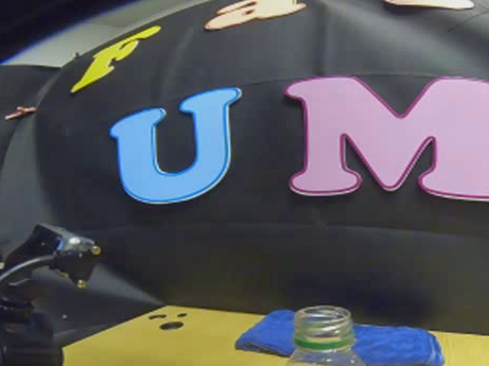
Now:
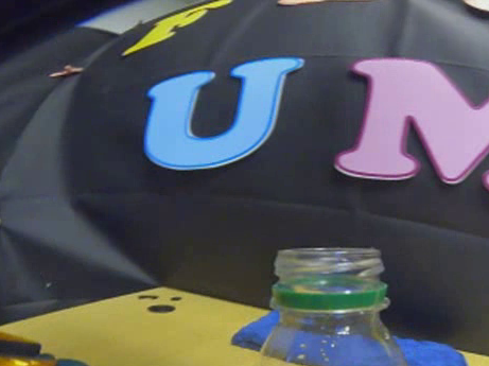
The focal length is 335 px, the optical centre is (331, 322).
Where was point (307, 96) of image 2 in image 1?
[251, 123]
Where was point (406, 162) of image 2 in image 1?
[350, 177]
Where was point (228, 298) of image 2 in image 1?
[225, 308]
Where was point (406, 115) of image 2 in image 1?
[341, 133]
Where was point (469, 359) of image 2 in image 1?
[438, 337]
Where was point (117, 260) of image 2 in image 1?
[121, 287]
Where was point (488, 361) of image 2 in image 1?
[456, 337]
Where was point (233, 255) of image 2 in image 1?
[221, 272]
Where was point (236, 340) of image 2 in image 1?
[239, 344]
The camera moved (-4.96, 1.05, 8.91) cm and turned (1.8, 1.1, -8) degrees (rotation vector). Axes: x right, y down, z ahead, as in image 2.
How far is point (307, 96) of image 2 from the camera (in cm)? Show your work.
Match in image 1: (251, 123)
Lens distortion: too large to triangulate
Depth ~ 41.1 cm
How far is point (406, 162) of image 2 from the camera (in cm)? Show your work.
Match in image 1: (350, 177)
Lens distortion: too large to triangulate
Depth ~ 42.8 cm
